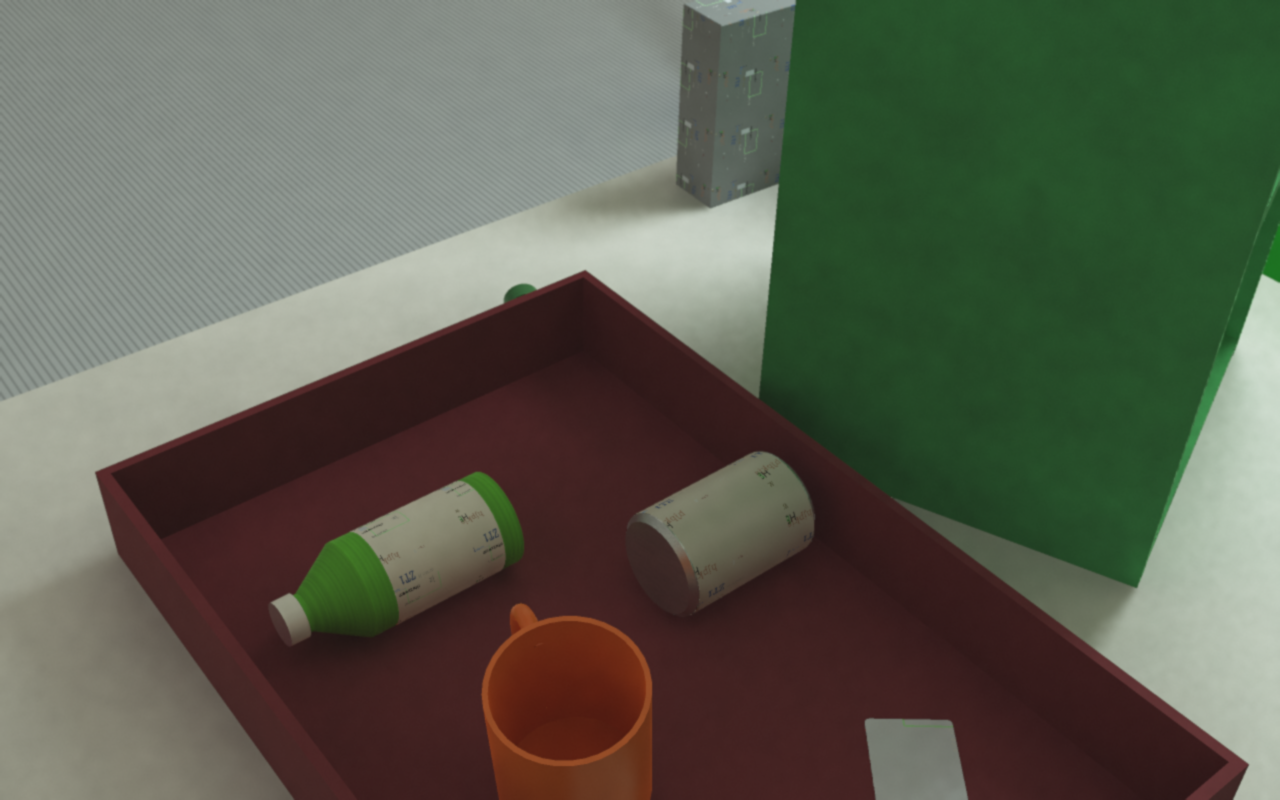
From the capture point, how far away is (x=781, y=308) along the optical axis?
1.014m

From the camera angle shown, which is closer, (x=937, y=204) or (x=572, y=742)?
(x=572, y=742)

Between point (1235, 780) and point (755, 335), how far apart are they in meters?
0.548

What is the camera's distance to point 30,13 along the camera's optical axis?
367.0 centimetres

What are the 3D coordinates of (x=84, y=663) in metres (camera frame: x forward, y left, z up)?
(0.920, 0.352, -0.167)

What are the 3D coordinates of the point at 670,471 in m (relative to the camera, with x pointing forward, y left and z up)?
(1.070, -0.022, -0.053)

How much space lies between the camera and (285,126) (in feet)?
10.623

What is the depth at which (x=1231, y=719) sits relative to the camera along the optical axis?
90.4 centimetres

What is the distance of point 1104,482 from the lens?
37.69 inches

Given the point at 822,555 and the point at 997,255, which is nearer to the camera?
the point at 997,255

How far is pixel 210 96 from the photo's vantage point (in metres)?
3.342

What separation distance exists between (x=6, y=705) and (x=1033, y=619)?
628mm

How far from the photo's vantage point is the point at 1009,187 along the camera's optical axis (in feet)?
2.870

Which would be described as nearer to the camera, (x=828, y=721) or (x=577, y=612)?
(x=828, y=721)

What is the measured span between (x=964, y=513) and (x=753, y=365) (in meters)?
0.229

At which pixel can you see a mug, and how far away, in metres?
(568, 711), 0.836 metres

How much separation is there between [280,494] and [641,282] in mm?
384

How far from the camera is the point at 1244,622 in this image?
0.969 meters
